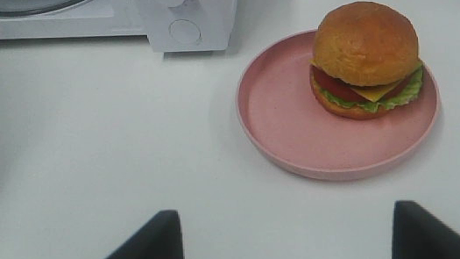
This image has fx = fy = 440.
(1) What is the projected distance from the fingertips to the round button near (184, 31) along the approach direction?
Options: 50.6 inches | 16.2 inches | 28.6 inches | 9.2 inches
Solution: 16.2 inches
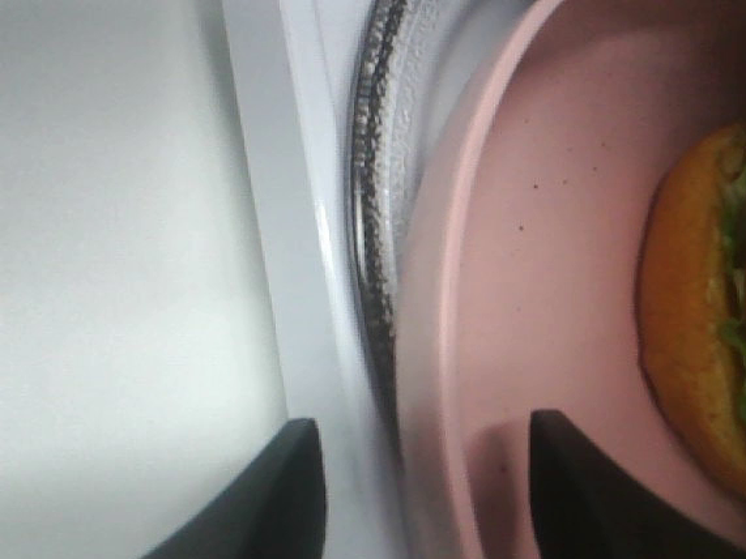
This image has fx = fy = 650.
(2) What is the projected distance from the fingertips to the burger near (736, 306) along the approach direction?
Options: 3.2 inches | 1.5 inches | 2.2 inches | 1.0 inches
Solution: 1.5 inches
